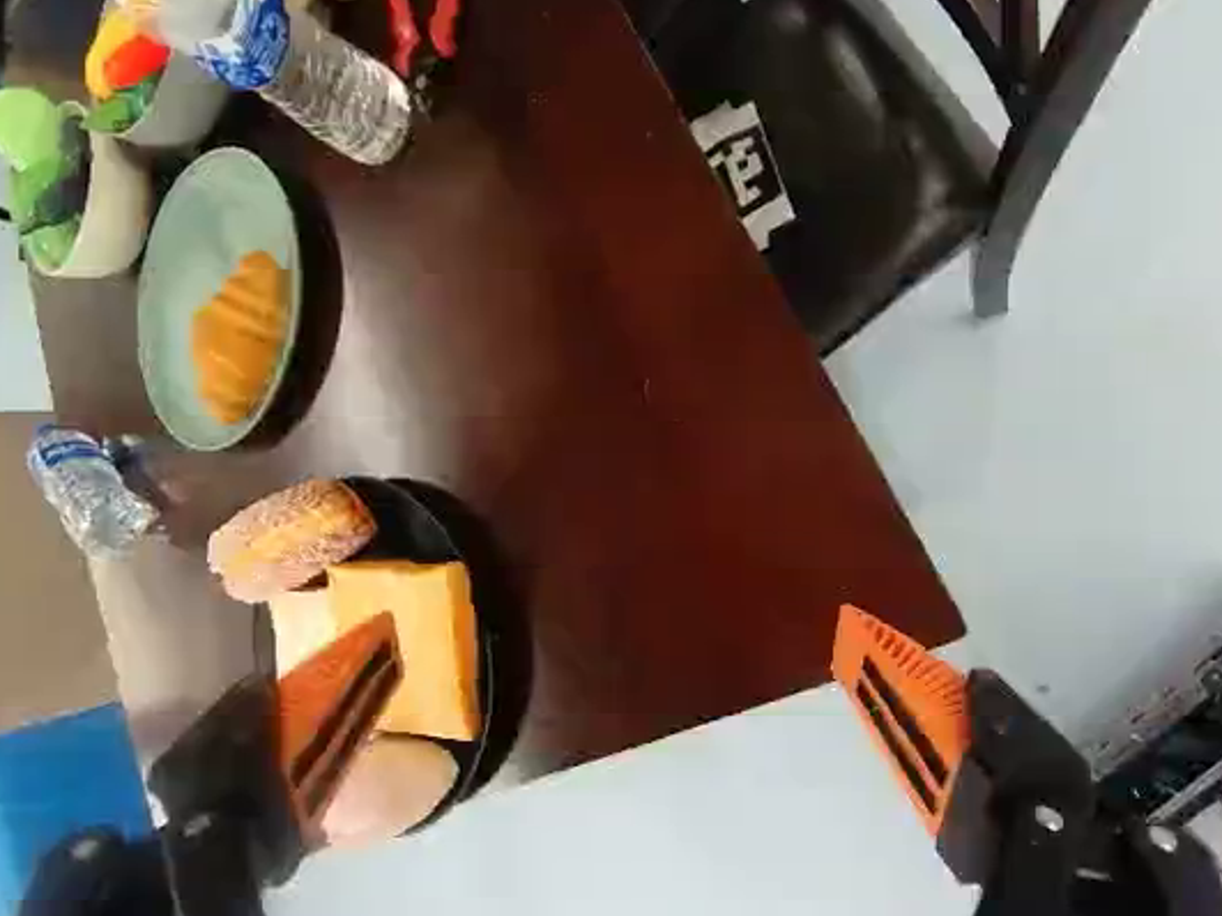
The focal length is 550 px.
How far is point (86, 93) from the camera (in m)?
0.623
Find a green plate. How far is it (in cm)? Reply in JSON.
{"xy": [166, 332], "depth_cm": 52.4}
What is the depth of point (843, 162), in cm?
53.2
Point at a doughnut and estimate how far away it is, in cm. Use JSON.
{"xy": [288, 542], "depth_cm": 35.8}
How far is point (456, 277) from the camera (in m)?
0.365
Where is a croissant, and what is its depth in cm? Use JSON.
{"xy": [242, 339], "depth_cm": 42.7}
